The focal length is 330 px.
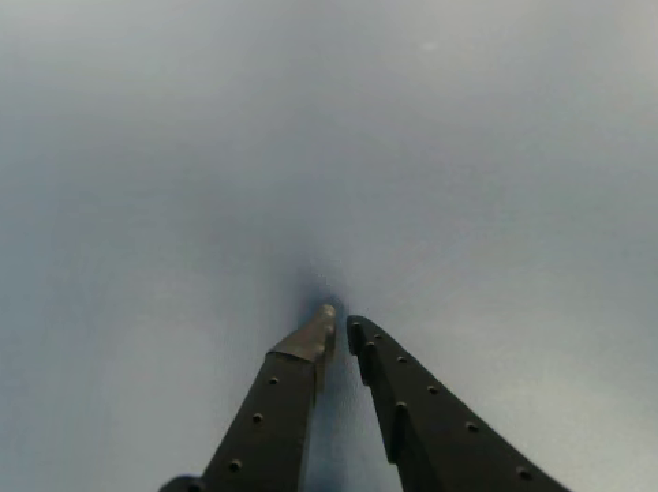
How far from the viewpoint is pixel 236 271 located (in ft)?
0.400

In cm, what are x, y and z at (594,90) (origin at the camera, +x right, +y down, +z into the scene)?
(9.2, -5.5, 12.5)

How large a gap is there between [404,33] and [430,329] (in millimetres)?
107

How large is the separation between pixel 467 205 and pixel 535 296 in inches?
1.62

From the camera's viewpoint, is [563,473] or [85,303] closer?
[85,303]

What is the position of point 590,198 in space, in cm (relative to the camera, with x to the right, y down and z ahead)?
(9.1, -1.7, 13.0)

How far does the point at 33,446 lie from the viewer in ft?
0.401

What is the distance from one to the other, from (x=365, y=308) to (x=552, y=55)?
11.1cm

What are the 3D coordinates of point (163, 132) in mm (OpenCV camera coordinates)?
(-61, -42, 114)

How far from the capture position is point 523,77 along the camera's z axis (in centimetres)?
12.3

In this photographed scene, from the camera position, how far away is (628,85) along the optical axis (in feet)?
0.413

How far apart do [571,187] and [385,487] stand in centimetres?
12.9

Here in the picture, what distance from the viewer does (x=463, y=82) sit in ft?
0.398

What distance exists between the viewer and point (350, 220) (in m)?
0.123

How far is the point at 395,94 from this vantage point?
0.120 m

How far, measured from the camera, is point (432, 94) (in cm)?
12.1

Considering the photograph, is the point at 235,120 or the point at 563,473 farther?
the point at 563,473

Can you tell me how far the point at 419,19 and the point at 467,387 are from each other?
0.134m

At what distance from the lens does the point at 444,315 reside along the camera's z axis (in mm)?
130

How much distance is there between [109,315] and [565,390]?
0.557 ft
